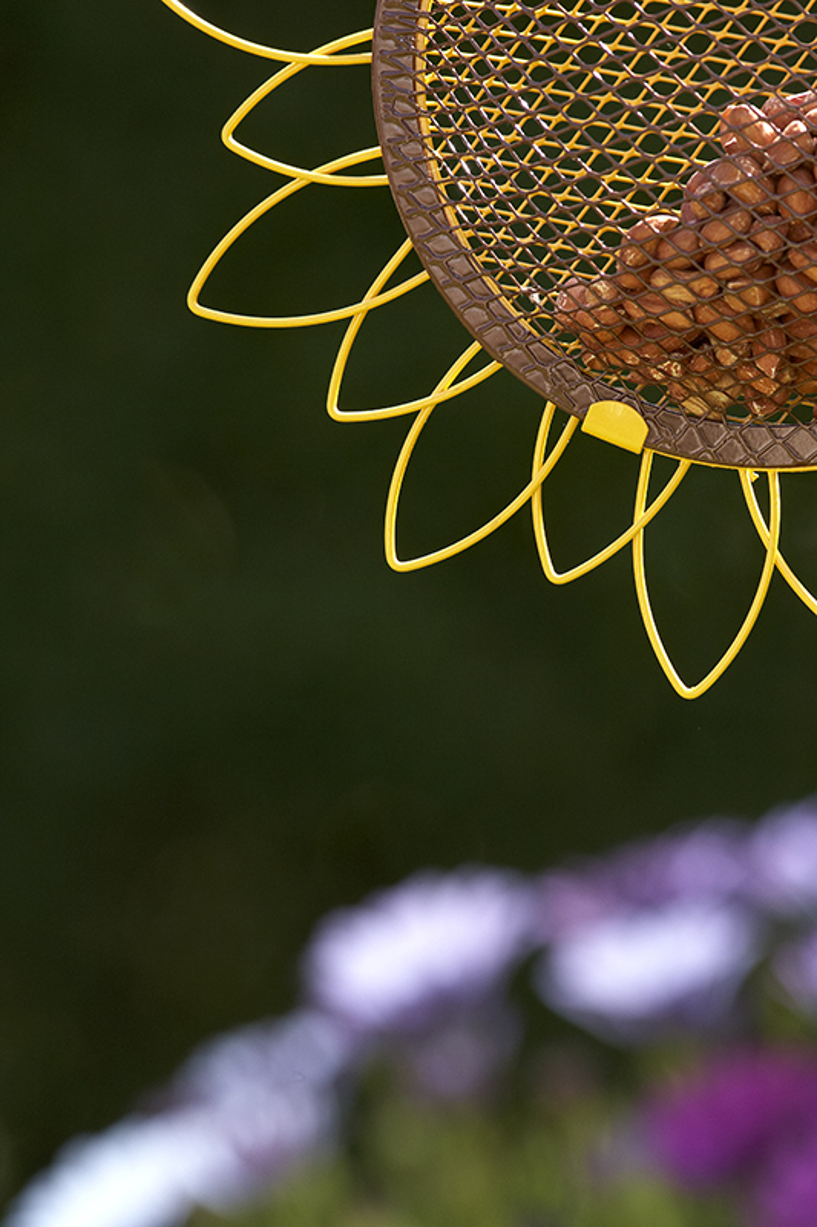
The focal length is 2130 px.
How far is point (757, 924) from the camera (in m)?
0.548
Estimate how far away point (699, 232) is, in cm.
36.1
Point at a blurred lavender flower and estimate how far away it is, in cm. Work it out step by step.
Position in the image: (420, 950)
Opposite edges: (308, 996), (531, 904)
Span in the image = √((531 - 308)² + (996 - 904)²) = 241 px
True span ≈ 6.4 cm
Distance from the camera = focal length · true span / span in the image = 2130 · 6.4 / 241 = 56.6 cm
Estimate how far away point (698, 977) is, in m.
0.518
